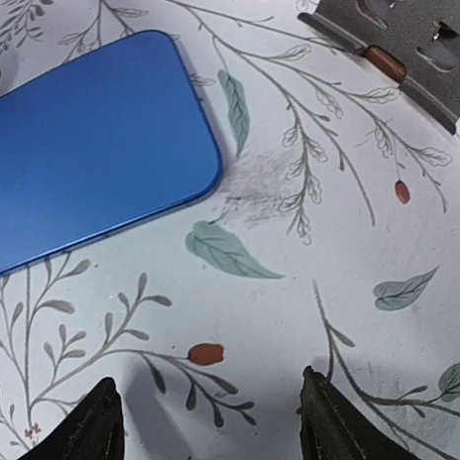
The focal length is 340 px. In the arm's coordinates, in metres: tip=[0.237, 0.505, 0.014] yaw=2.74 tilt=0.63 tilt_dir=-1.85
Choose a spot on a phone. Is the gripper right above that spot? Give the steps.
Phone: pixel (100, 147)
Where the gripper would land: (212, 388)
Offset right in the image ~ -0.035 m
Offset up in the image ~ 0.079 m
Image right, in the arm's axes = (cos(yaw), sin(yaw)) = (cos(2.74), sin(2.74)) = (-0.920, 0.391)
Image up, in the arm's axes = (-sin(yaw), cos(yaw)) = (-0.391, -0.920)
Move = offset right * image right + offset up * image up = -0.035 * (-0.920, 0.391) + 0.079 * (-0.391, -0.920) = (0.001, -0.086) m
Target = tip + move = (0.237, 0.505) + (0.001, -0.086) = (0.238, 0.419) m
Distance to move = sqrt(0.001**2 + (-0.086)**2) = 0.086 m
Lined up (within 0.02 m)? 0.086 >= 0.02, so no
